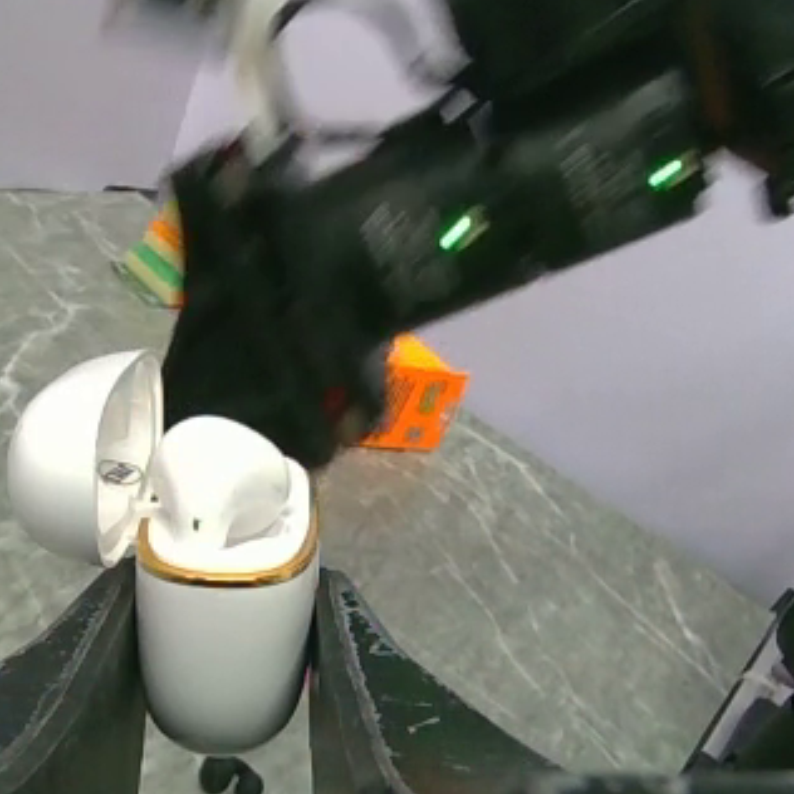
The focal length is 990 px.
- the white earbud at pixel (x=219, y=481) broader than 4 centimetres
Return a boolean.
- false
- What's the range from the camera to the lid at pixel (x=86, y=435)? No need to be exact.
- 13 centimetres
- How far is the charging case at pixel (x=224, y=619) from me, looking through this camera? No need to be exact.
- 12 centimetres
